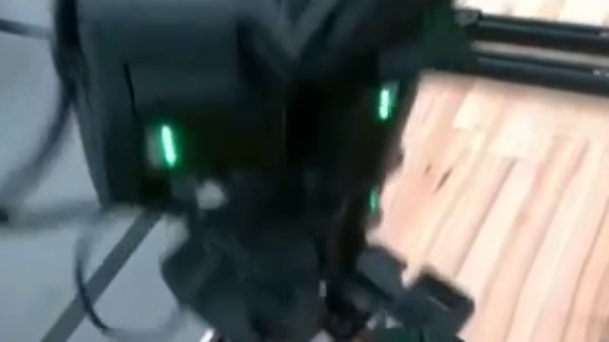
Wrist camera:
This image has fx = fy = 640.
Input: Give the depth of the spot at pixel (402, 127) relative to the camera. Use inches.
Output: 10.5 in, roughly.
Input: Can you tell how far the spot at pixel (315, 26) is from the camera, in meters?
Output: About 0.211 m.
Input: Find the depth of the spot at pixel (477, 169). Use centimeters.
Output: 55.6 cm.
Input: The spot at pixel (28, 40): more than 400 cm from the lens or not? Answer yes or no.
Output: No
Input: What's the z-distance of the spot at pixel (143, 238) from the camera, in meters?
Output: Roughly 1.801 m from the viewpoint.
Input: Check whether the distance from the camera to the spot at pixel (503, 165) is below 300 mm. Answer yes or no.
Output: No
